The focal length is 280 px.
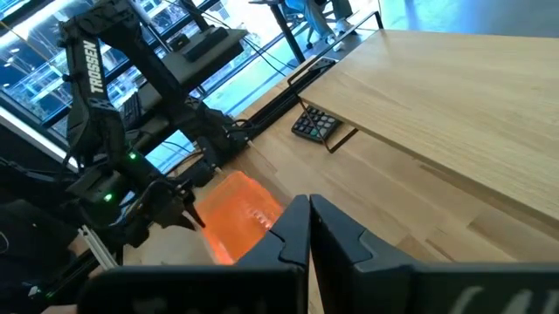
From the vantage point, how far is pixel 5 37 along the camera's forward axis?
2.737 metres

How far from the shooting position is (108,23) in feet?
1.664

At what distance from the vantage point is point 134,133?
1.030 m

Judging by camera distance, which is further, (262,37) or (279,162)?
(262,37)

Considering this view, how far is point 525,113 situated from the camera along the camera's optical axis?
256 mm

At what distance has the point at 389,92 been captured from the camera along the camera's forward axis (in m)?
0.372

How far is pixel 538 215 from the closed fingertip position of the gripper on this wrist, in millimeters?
197

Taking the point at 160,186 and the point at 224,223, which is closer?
the point at 160,186

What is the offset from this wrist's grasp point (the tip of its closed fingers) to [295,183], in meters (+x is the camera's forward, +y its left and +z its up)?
(0.456, -0.010, -0.031)

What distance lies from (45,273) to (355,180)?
0.803m

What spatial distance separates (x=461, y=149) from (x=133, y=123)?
3.670ft

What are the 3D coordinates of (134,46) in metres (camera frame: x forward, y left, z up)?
(0.556, 0.296, 0.220)

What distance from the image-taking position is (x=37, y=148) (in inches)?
99.15

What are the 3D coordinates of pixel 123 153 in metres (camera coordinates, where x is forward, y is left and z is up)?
(0.429, 0.245, 0.007)

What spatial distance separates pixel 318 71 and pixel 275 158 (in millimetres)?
309

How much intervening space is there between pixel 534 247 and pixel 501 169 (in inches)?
5.94

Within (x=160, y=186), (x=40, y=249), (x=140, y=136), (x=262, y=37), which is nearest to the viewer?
(x=160, y=186)

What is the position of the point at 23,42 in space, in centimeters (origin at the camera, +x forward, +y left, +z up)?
(280.8, 260.9, 115.6)

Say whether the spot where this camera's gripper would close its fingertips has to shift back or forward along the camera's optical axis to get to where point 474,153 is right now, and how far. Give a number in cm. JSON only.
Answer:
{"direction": "forward", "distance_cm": 14.5}

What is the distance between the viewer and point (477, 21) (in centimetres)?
208.6

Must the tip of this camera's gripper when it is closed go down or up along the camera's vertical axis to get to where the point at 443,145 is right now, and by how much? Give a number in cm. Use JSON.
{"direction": "up", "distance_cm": 3.1}

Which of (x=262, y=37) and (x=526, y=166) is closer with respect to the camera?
(x=526, y=166)

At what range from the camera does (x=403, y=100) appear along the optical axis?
34.9cm

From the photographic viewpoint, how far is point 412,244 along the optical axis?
374 mm

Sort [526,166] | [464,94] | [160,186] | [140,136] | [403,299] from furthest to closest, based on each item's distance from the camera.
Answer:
[140,136], [160,186], [464,94], [526,166], [403,299]

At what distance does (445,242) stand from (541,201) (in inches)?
6.74

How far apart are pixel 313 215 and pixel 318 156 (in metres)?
0.502
